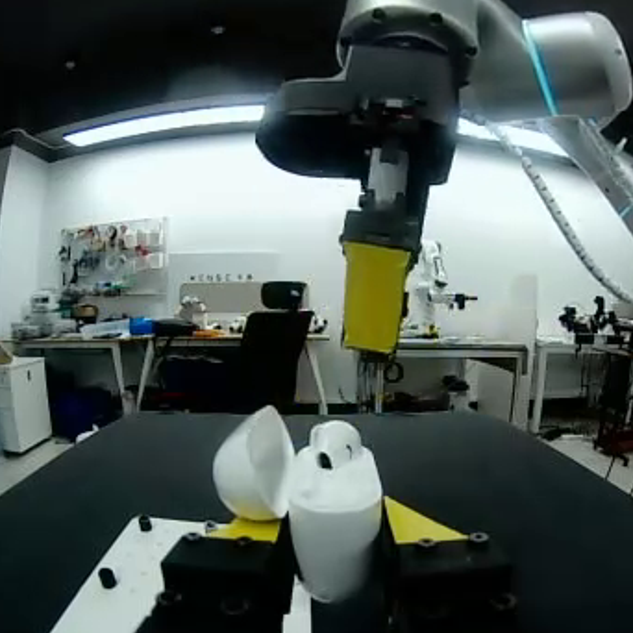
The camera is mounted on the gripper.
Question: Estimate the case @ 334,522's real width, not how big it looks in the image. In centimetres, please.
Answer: It measures about 2.7 centimetres.

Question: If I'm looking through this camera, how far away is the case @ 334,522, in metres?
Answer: About 0.100 metres.

